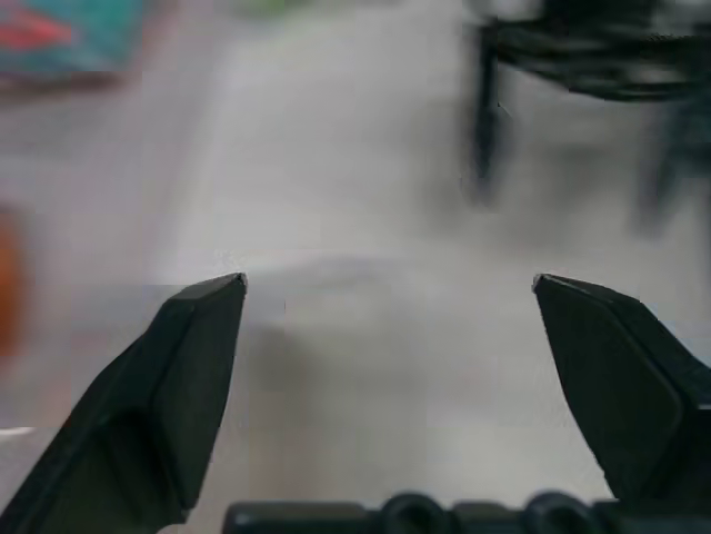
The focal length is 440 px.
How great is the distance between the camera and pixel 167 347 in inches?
2.59

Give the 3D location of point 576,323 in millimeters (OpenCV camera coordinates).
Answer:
(44, 11, 86)

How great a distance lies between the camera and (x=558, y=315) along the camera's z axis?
0.09 metres

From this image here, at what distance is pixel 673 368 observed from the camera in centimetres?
6.2

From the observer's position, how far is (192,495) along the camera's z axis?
71mm

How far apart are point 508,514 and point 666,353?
0.03 m

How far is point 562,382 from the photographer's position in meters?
0.09

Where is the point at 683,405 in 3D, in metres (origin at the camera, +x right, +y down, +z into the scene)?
(0.045, 0.019, 0.058)

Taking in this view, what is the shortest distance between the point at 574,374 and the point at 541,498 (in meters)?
0.03

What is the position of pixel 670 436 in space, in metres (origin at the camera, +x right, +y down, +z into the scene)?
(0.044, 0.024, 0.061)

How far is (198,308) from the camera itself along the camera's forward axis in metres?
0.07

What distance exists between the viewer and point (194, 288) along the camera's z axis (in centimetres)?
8.5

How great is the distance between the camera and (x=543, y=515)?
2.30 inches

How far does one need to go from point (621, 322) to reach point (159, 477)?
0.254ft

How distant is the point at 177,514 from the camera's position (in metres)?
0.07
